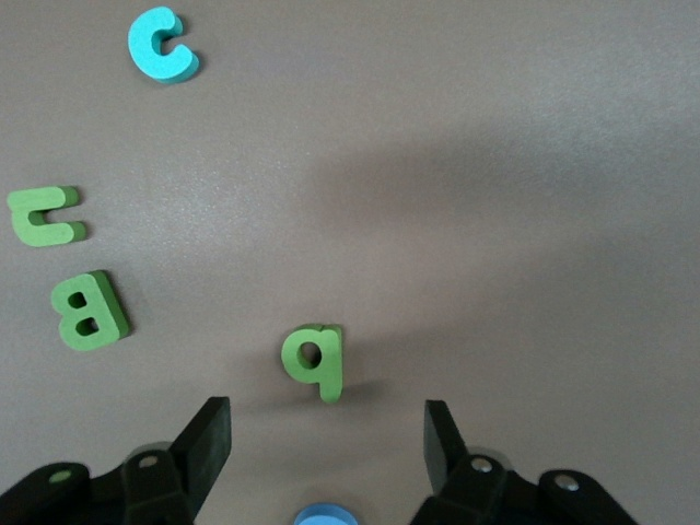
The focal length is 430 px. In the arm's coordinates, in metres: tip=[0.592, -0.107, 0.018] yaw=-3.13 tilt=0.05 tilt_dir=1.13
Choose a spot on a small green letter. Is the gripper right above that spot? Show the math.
Small green letter: pixel (93, 323)
Going straight down, the gripper lands at: (331, 400)
Offset right in the image ≈ -0.103 m
Offset up in the image ≈ 0.036 m
Image right, in the arm's axes = (cos(yaw), sin(yaw)) = (cos(-3.13), sin(-3.13)) = (-1.000, -0.012)
Image up, in the arm's axes = (-sin(yaw), cos(yaw)) = (0.012, -1.000)
Move = offset right × image right + offset up × image up = -0.103 × (-1.000, -0.012) + 0.036 × (0.012, -1.000) = (0.103, -0.035) m
Goal = tip + move = (0.592, -0.107) + (0.103, -0.035) = (0.695, -0.142) m
Length of the move = √(0.103² + (-0.035)²) = 0.109 m
Lined up (within 0.02 m)? 0.109 ≥ 0.02, so no
